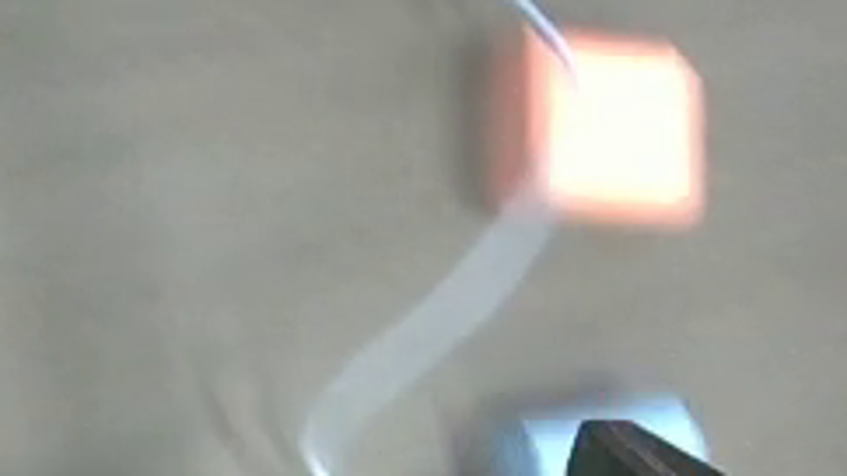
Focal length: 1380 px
Given a maximum jaw aperture of 20 millimetres, is the pink cube at (603, 141) narrow enough to be grasped between the jaws? Yes or no? No
For horizontal centring in the photo, must the pink cube at (603, 141) travel left or right? Left
